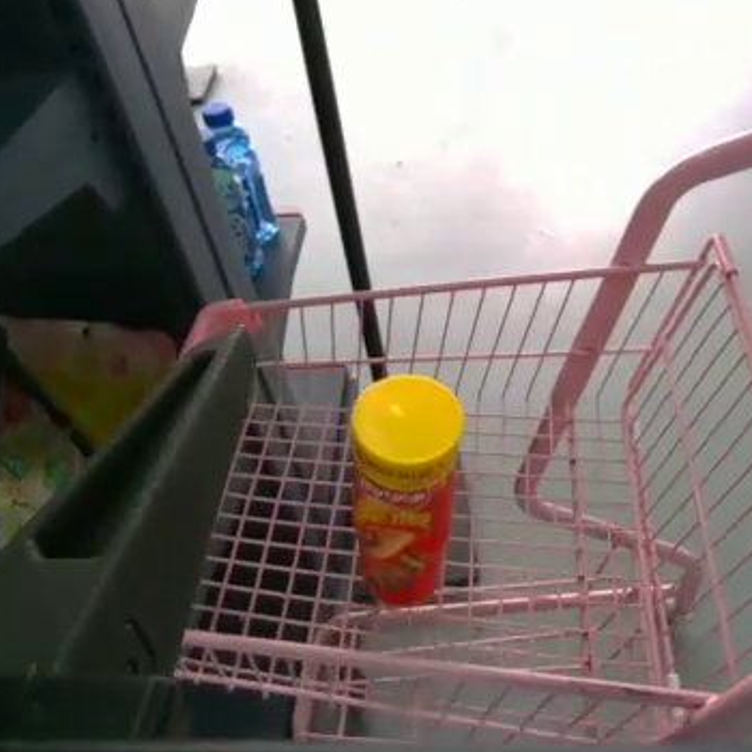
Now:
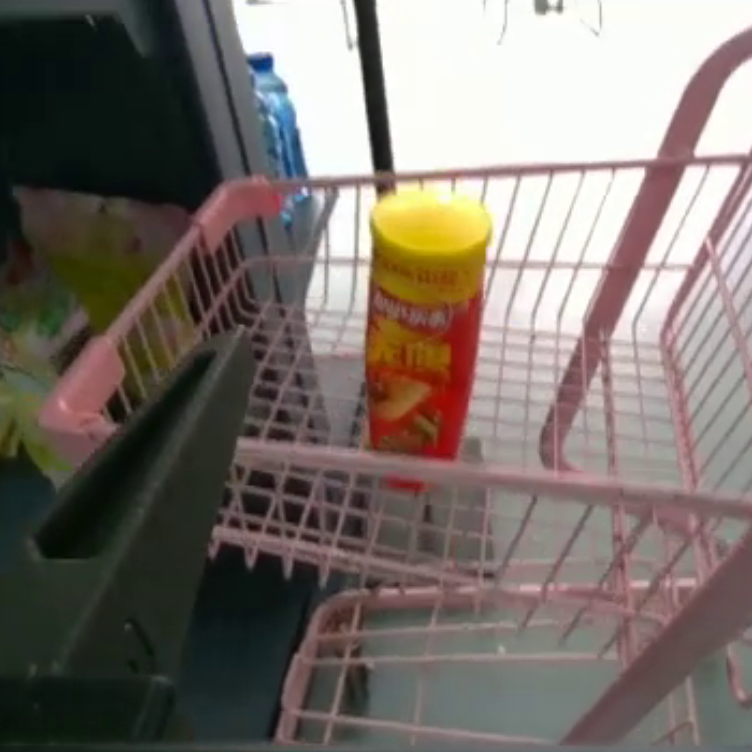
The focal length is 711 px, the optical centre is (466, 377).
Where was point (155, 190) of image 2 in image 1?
[134, 305]
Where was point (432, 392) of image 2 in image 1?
[416, 537]
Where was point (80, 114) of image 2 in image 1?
[56, 254]
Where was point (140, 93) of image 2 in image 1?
[114, 236]
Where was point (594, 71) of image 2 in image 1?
[555, 18]
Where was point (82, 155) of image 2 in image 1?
[61, 285]
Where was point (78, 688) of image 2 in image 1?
on the gripper
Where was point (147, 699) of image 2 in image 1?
on the gripper
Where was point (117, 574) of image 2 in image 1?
on the gripper
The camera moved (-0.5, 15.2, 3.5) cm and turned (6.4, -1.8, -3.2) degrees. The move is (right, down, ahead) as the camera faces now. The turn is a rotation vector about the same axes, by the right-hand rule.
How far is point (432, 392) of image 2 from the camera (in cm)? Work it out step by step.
Same point in image 1: (416, 537)
Lens distortion: small
With the camera's turn undone = (416, 537) rotated by (-6.4, 1.8, 3.2) degrees = (426, 620)
Shift in y = 620 - 392 = 228 px
Pixels from centre = 620 - 377 = 243 px
Depth = (focal length * move down - pixels from centre * move ahead) / shift = (711 * 15.2 - 243 * 3.5) / 228 = (10807.2 - 850.5) / 228 = 9956.7 / 228 = 43.7 cm
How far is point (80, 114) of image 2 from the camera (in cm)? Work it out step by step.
Same point in image 1: (56, 254)
Lens distortion: small
With the camera's turn undone = (56, 254) rotated by (-6.4, 1.8, 3.2) degrees = (96, 315)
Shift in y = 315 - 114 = 201 px
Pixels from centre = 315 - 377 = -62 px
Depth = (focal length * move down - pixels from centre * move ahead) / shift = (711 * 15.2 - (-62) * 3.5) / 201 = (10807.2 - (-217)) / 201 = 11024.2 / 201 = 54.8 cm
